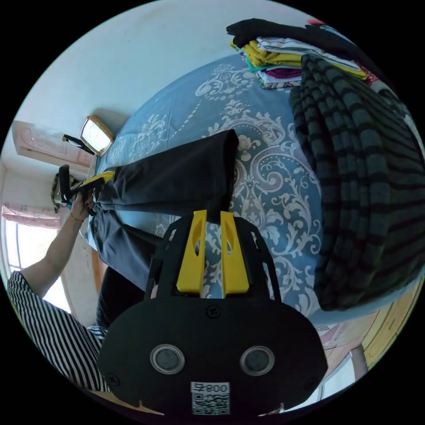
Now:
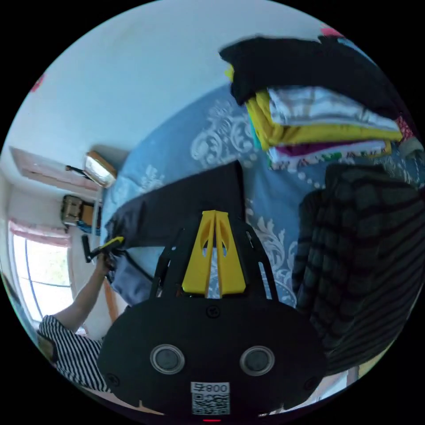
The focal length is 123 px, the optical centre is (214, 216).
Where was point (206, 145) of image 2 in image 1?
[209, 87]
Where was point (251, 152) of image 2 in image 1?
[247, 84]
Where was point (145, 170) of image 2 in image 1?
[147, 119]
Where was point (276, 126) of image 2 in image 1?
[261, 51]
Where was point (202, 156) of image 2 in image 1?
[205, 93]
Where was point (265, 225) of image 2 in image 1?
[263, 116]
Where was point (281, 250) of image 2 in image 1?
[281, 130]
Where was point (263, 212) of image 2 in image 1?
[259, 109]
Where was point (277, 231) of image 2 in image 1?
[274, 118]
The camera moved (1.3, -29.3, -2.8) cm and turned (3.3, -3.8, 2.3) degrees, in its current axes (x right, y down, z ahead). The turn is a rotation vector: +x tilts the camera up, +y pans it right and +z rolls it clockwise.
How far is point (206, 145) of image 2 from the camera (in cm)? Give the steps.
In image 1: (209, 87)
Lens distortion: too large to triangulate
Estimated depth ≈ 44.3 cm
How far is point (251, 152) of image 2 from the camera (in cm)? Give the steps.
In image 1: (247, 84)
Lens distortion: too large to triangulate
Estimated depth ≈ 34.2 cm
